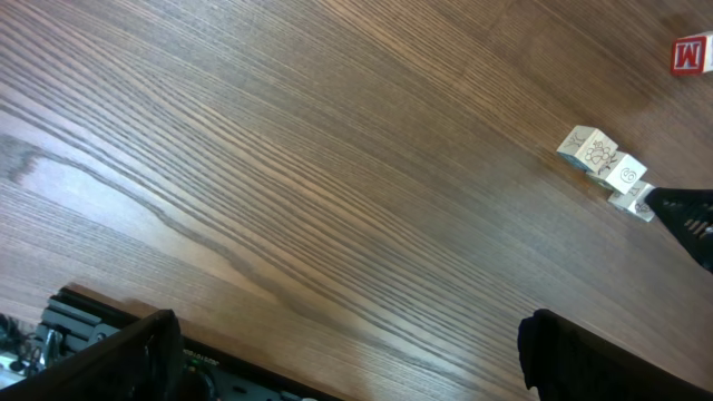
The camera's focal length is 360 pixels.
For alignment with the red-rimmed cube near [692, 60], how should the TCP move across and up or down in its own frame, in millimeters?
295 mm to the right / 45 mm up

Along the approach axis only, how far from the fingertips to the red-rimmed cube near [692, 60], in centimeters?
Approx. 26.8 cm

